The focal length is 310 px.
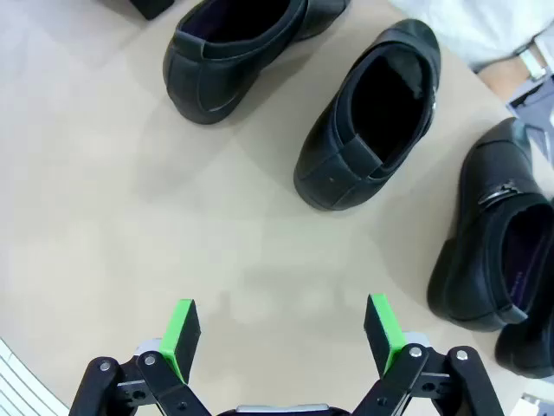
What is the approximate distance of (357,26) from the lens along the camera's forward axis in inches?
12.36

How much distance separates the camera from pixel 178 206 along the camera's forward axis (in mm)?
254

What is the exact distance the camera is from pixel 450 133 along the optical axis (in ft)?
1.019

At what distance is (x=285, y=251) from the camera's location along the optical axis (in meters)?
0.262

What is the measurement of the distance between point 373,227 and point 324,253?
0.053m

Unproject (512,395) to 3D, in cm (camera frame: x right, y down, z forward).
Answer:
(30.8, 24.0, 27.6)

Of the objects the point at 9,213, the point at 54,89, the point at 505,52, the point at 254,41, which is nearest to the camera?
the point at 254,41

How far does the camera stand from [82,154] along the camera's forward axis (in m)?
0.247

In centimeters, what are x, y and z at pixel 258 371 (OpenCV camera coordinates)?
(-1.7, 13.4, 24.3)

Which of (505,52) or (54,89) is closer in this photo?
(54,89)

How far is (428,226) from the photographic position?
287mm

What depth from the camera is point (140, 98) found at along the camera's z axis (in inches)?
10.36

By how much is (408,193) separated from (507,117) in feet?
0.616

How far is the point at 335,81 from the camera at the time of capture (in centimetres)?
29.5

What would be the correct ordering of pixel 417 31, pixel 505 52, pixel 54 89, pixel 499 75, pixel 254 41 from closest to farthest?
1. pixel 254 41
2. pixel 54 89
3. pixel 417 31
4. pixel 505 52
5. pixel 499 75

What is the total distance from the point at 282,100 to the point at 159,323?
0.746 ft

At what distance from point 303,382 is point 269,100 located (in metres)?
0.256

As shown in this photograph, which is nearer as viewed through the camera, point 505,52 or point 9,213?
point 9,213

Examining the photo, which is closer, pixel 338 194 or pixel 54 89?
pixel 338 194

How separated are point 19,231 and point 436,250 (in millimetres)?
408

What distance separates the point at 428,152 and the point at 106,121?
32.2 cm

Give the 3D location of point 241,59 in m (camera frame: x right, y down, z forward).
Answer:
(-0.026, -0.106, 0.199)

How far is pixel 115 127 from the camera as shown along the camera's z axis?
25.5 cm
